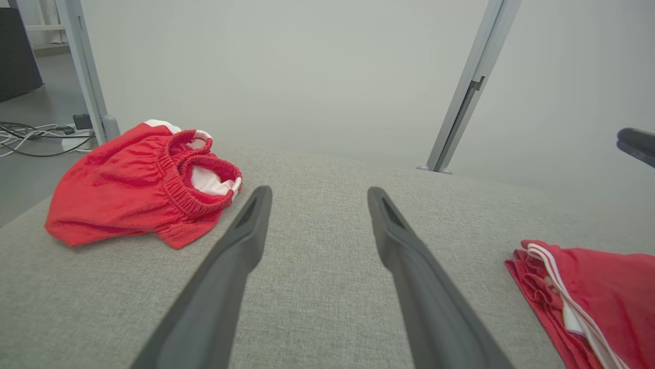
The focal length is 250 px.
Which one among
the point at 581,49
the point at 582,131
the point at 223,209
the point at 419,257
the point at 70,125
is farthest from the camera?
the point at 70,125

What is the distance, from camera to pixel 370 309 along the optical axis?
193 millimetres

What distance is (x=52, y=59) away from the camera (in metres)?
1.547

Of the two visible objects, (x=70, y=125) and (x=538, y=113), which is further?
(x=70, y=125)

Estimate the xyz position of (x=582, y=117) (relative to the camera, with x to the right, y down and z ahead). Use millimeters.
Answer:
(673, -154, 632)

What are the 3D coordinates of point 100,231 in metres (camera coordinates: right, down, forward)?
(-0.197, 0.048, 0.208)

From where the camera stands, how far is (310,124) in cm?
70.6

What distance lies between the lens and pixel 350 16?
0.569m

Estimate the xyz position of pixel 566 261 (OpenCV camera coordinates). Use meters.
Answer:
(0.218, 0.078, 0.219)

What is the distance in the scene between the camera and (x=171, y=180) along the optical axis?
0.229 m

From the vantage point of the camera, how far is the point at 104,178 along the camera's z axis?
0.239 metres

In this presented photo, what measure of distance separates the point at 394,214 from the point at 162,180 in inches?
9.46

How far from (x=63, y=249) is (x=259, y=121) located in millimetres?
555

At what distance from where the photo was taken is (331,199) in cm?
31.1

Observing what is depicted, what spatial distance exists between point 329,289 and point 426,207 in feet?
0.591

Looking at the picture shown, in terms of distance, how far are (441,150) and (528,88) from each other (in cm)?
25.3

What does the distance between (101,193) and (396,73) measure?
24.15 inches

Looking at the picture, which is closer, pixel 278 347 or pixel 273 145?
pixel 278 347

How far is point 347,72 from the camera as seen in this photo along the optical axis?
63.0 centimetres

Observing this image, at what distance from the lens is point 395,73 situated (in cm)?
62.0

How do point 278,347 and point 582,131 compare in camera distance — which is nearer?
point 278,347

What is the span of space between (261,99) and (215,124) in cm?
16.9

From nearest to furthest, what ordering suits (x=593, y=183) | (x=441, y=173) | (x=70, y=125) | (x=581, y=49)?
(x=441, y=173), (x=581, y=49), (x=593, y=183), (x=70, y=125)
